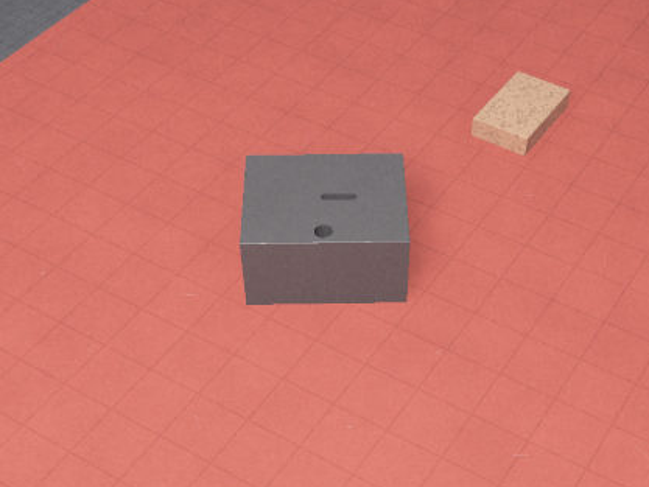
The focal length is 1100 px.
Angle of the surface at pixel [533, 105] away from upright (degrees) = 90
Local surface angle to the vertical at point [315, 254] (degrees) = 0
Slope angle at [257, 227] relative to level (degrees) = 0
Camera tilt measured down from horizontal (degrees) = 44
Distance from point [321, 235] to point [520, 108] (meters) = 0.30
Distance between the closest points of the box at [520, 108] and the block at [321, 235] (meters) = 0.14
